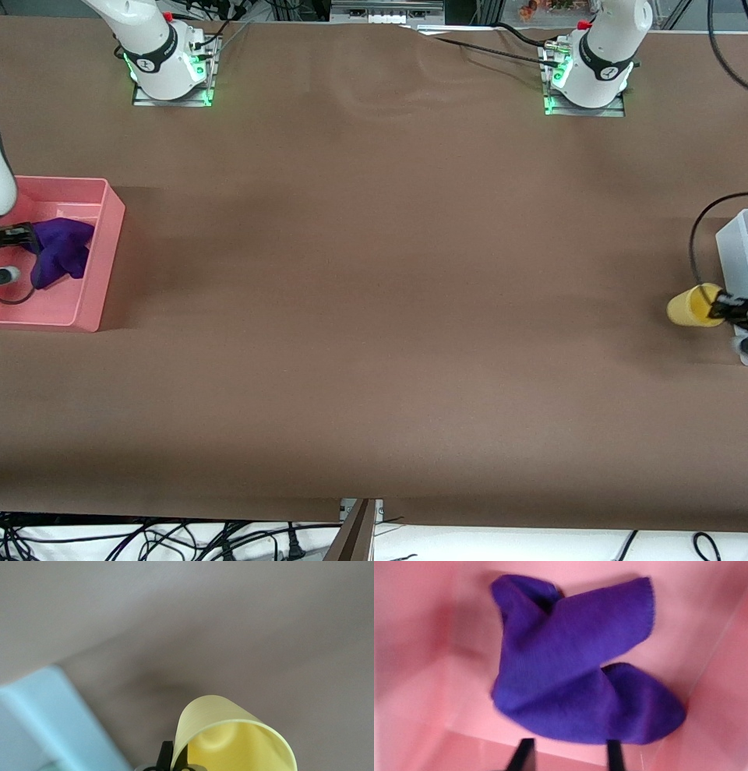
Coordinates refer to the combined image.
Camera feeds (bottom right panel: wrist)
**How much approach distance remains between the fingertips and the cloth @ (574, 676)?
A) 3.3 inches
B) 1.6 inches**
A)

**need the TCP aimed at the cloth @ (574, 676), camera frame up or down?
A) down
B) up**
B)

